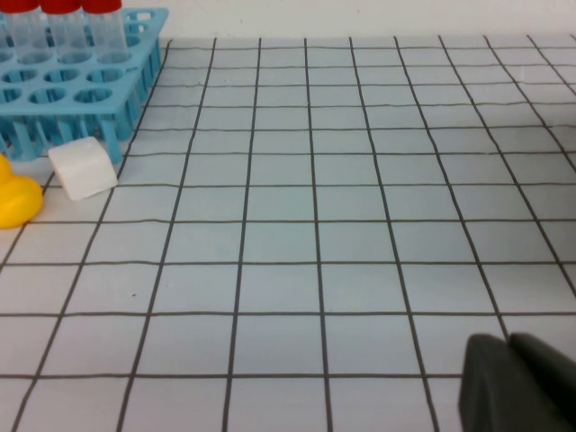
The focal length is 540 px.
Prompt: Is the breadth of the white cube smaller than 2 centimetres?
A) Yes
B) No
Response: B

